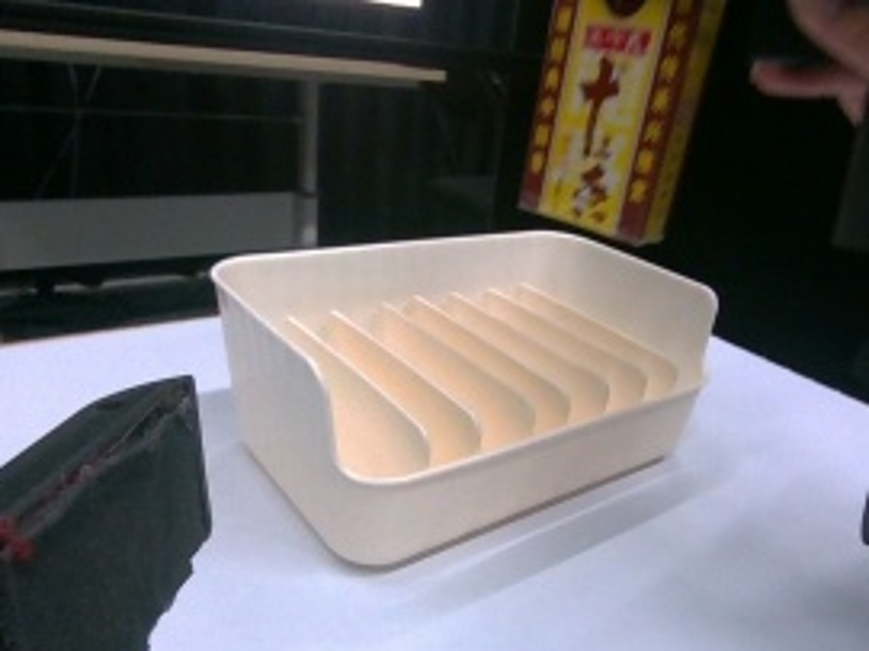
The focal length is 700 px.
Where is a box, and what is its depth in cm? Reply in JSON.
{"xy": [630, 46], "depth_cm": 25.3}
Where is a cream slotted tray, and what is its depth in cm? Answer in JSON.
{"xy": [469, 373], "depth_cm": 32.4}
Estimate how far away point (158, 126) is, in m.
1.823
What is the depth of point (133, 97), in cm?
175.1
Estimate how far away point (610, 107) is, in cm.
26.4
